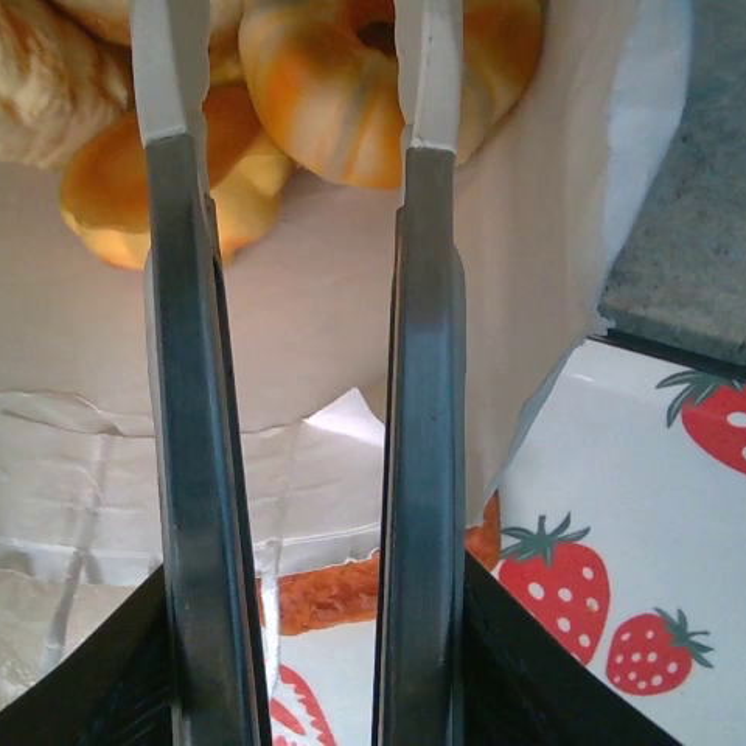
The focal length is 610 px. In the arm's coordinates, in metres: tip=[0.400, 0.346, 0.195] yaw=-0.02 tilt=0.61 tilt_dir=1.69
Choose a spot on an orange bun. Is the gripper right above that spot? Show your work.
Orange bun: pixel (488, 70)
Going straight down, the gripper lands at: (358, 488)
Gap right in the picture ≈ 0.043 m
Gap up in the picture ≈ 0.126 m
Picture right, in the arm's axes = (cos(yaw), sin(yaw)) = (cos(-0.02), sin(-0.02)) = (1.000, -0.020)
Picture up, in the arm's axes = (-sin(yaw), cos(yaw)) = (0.020, 1.000)
Move = gap right × picture right + gap up × picture up = 0.043 × (1.000, -0.020) + 0.126 × (0.020, 1.000) = (0.046, 0.125) m
Goal = tip + move = (0.400, 0.346) + (0.046, 0.125) = (0.446, 0.471) m
Distance to move = √(0.046² + 0.125²) = 0.133 m
Lined up (within 0.02 m)? 0.133 ≥ 0.02, so no
